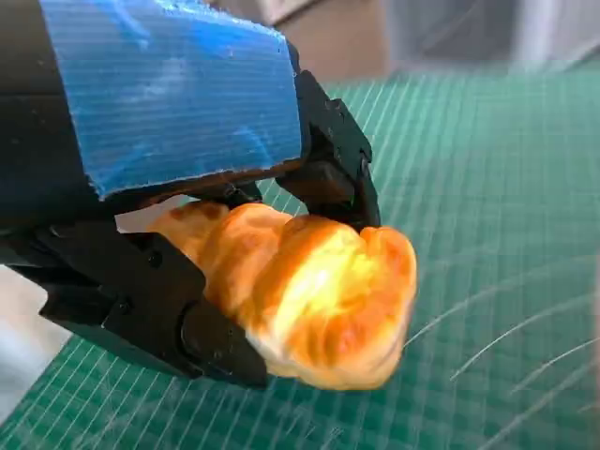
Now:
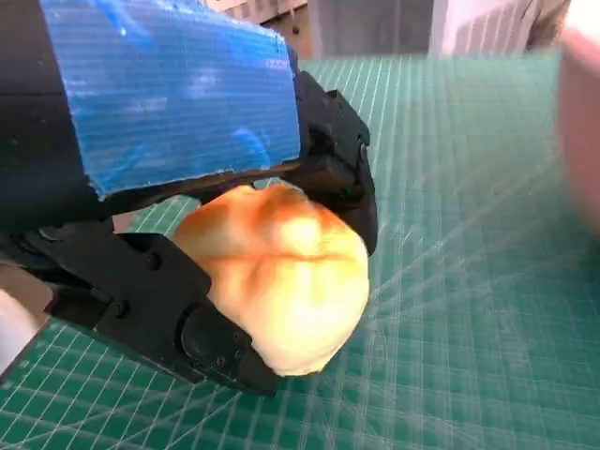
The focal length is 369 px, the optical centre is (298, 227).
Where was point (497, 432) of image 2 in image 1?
out of view
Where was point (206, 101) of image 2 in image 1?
moved
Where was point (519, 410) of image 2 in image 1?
out of view
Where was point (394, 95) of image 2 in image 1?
[403, 168]
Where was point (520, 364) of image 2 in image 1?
out of view
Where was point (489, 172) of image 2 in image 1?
[511, 347]
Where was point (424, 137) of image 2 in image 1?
[426, 257]
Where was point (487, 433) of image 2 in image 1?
out of view
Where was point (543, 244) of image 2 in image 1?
out of view
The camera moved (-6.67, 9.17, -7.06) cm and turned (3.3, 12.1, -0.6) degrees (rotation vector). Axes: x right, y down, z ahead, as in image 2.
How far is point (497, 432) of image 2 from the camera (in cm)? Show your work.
Match in image 1: out of view, so can't triangulate
Estimated depth ≈ 12.3 cm
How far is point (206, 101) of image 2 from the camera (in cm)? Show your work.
Match in image 1: it moved, so can't triangulate
Estimated depth ≈ 6.5 cm
